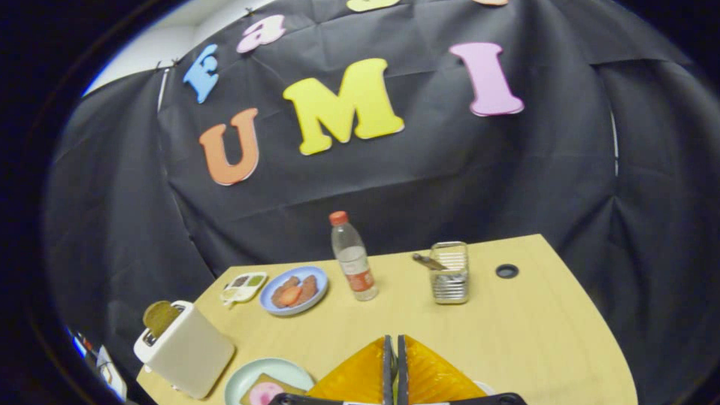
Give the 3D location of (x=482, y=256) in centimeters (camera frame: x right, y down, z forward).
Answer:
(30.6, 15.2, 54.1)

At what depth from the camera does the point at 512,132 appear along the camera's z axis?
623mm

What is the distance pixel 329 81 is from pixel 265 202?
1.832 feet

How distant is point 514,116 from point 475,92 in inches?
5.93

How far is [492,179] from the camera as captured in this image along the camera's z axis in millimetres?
692

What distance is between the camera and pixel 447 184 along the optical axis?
733mm

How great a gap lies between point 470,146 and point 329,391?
76.1cm

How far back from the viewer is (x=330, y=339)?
1.346ft

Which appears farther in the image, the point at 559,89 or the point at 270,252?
the point at 270,252

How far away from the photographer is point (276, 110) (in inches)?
31.51

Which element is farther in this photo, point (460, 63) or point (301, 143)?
point (301, 143)

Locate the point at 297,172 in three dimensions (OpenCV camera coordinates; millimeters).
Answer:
(-225, -127, 849)

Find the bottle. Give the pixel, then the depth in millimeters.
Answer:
(354,257), 484 millimeters

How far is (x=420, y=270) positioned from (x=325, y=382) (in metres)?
0.535

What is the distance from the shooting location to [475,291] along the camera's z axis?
42.2 centimetres

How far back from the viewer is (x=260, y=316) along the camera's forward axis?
548mm

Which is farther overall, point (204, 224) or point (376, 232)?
point (204, 224)

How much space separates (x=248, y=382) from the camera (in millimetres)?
296
